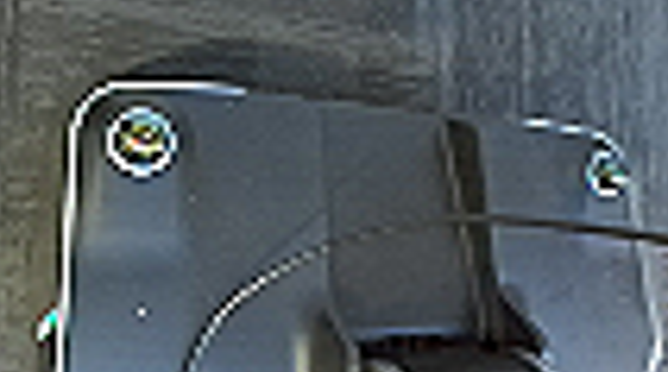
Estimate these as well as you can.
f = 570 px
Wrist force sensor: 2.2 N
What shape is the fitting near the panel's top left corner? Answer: It is round, like a ring.
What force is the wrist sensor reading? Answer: The wrist force sensor reads 2.2 N.
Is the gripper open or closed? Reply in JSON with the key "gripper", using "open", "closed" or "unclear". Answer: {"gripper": "unclear"}
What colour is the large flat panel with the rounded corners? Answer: Dark bluish grey
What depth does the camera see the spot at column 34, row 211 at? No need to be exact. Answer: 0.65 m
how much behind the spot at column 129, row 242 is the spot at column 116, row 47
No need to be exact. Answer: 0.27 m
